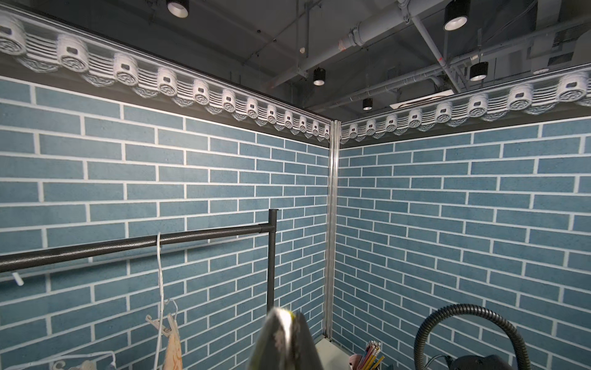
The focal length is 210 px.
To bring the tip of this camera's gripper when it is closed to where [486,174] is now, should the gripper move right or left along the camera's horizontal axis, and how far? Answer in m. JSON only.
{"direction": "right", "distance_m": 0.559}

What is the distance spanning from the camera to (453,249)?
0.648 meters

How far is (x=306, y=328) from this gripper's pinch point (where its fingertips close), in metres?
0.016

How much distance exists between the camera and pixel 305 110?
797 millimetres

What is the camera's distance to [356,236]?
89.9cm

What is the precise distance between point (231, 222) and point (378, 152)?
0.607 m

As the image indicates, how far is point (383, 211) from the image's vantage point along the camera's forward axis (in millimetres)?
809

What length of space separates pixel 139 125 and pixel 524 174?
0.957 metres

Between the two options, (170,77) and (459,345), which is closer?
(170,77)

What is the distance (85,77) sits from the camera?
40.8 centimetres

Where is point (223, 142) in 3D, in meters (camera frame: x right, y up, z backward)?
(-0.193, 0.152, -0.612)

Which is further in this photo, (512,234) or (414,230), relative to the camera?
(414,230)

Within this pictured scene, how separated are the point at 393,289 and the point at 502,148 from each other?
1.757 ft

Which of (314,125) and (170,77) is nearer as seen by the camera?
(170,77)

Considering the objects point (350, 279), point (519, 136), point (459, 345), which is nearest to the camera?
point (519, 136)

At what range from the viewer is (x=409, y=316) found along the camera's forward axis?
746 mm

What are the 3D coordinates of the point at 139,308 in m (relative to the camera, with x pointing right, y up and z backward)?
(-0.356, -0.244, -0.493)

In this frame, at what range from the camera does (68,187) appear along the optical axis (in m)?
0.409

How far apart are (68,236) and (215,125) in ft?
1.293

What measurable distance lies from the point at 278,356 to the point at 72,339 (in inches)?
23.79

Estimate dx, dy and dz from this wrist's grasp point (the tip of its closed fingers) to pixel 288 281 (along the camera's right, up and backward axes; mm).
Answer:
(-3, -264, -738)

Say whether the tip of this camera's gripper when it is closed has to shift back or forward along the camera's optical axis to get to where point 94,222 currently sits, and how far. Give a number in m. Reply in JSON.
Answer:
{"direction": "forward", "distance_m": 0.341}

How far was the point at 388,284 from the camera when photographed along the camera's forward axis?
80.0 centimetres

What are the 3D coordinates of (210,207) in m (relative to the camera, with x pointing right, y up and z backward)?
(-0.227, -0.026, -0.596)

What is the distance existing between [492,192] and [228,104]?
770 mm

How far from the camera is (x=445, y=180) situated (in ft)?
2.155

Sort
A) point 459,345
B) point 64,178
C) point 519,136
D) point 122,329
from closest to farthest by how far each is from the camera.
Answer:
point 64,178
point 122,329
point 519,136
point 459,345
